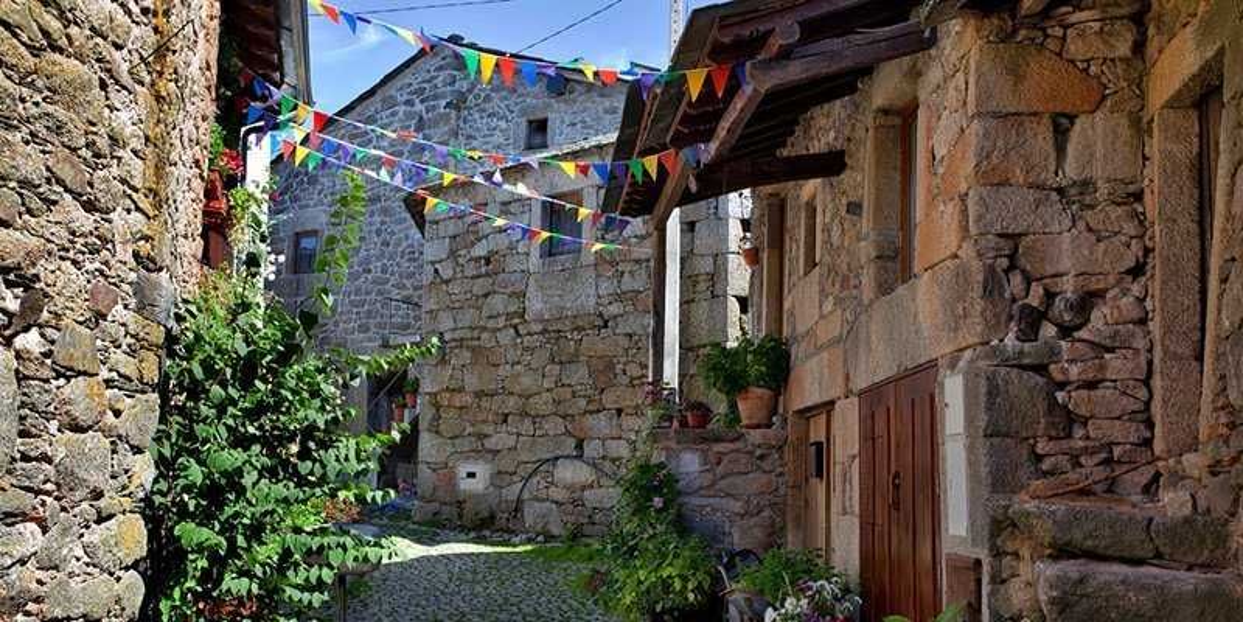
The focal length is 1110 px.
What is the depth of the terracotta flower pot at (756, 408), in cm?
751.6
